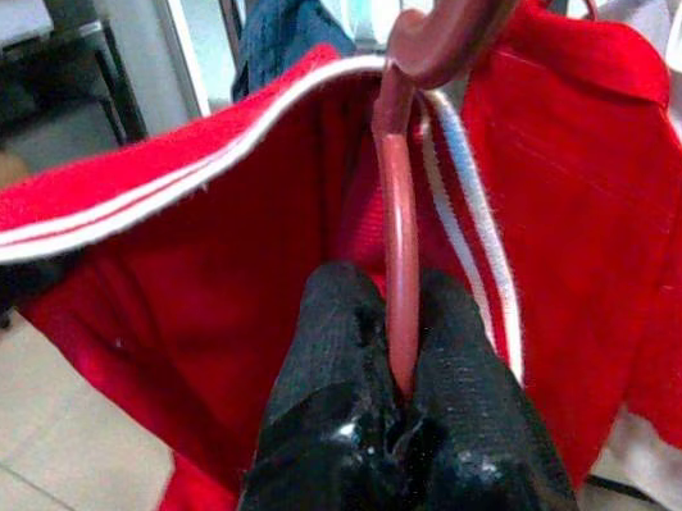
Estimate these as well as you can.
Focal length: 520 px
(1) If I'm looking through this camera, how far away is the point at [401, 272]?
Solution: ~7.0 centimetres
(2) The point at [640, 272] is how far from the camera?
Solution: ~46.4 centimetres
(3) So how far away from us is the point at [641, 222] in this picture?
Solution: ~44.5 centimetres
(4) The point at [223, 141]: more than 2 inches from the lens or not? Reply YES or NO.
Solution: YES
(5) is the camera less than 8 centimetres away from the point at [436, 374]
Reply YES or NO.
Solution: YES
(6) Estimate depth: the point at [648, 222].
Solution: ~43.9 centimetres
